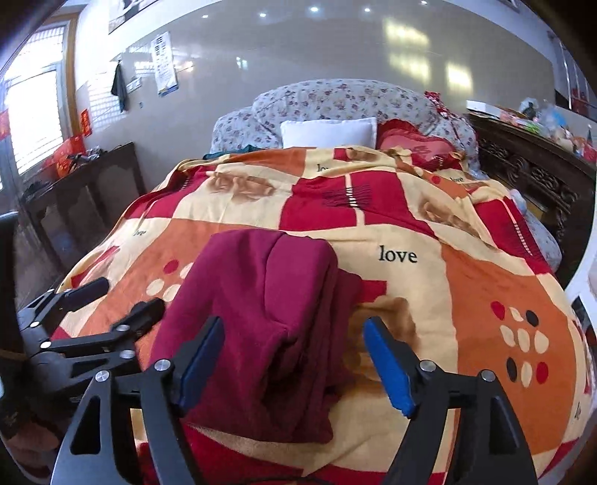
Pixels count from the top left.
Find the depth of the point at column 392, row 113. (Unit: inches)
Maybe 31.4 in.

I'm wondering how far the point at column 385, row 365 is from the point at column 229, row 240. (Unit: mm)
Roughly 259 mm.

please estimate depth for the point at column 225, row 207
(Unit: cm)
42.9 cm or so.

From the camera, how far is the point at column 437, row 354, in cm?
It's roughly 19.6 cm from the lens.

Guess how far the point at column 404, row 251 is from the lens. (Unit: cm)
I'd estimate 29.7 cm.

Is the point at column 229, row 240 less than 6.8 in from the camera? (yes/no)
No.

